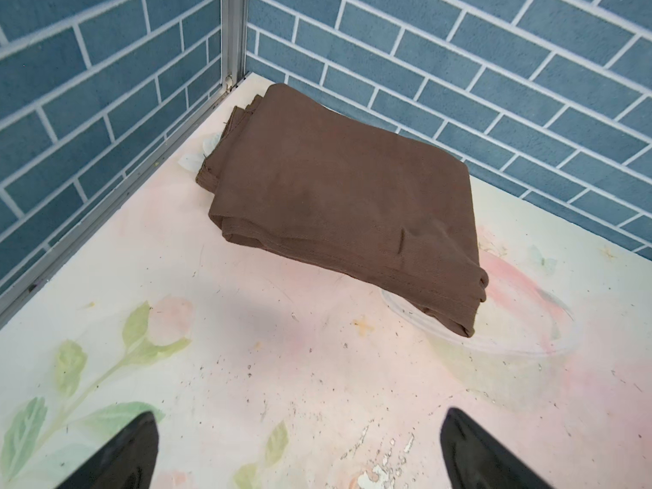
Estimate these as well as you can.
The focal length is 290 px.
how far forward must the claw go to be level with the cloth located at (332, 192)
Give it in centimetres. 27.6 cm
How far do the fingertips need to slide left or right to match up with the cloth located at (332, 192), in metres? right by 0.045 m
